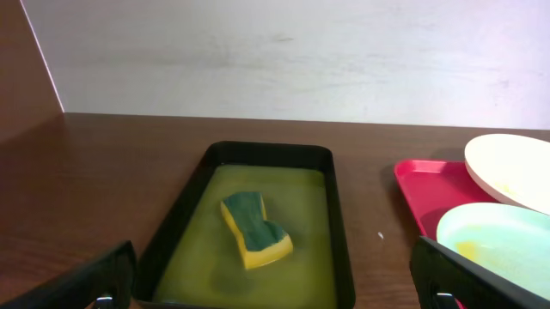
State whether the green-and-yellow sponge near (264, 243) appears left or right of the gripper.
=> left
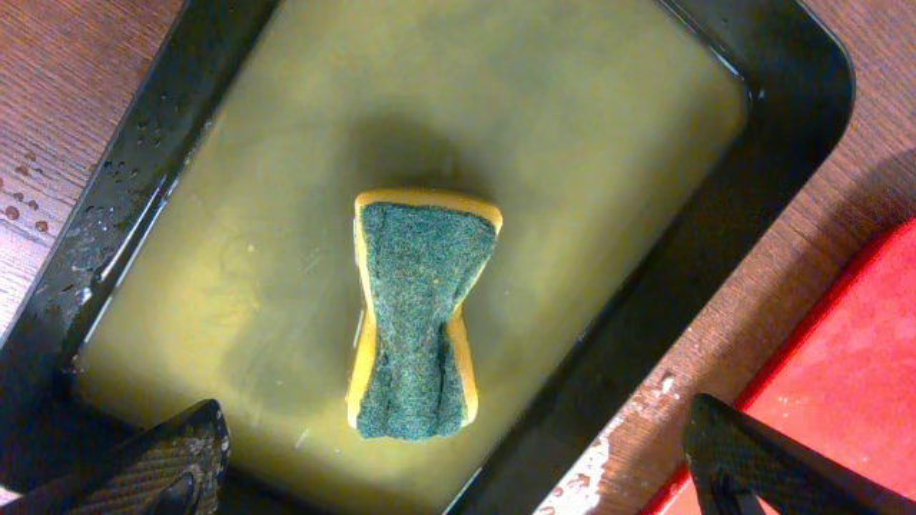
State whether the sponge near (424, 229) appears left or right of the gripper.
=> left
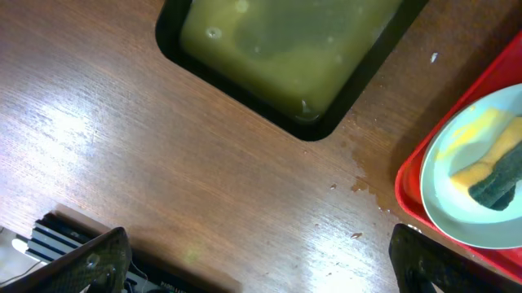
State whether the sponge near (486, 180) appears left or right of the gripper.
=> right
